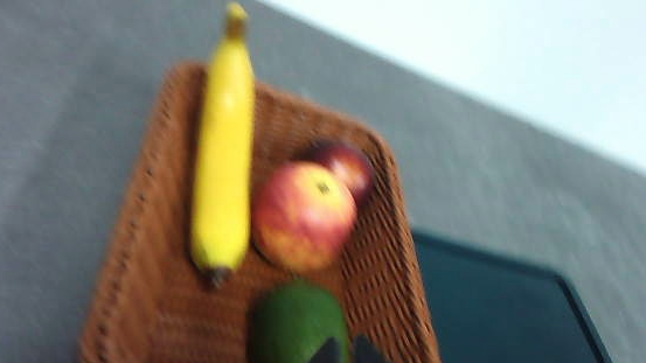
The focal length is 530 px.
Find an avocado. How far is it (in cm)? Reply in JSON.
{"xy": [294, 333], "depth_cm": 29.5}
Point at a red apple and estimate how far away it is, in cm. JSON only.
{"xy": [305, 216], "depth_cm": 34.6}
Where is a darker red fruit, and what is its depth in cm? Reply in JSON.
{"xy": [345, 165], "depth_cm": 39.9}
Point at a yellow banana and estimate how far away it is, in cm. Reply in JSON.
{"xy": [224, 142], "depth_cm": 36.5}
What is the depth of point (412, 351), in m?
0.33
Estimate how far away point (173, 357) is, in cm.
30.6
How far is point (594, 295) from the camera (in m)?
0.59
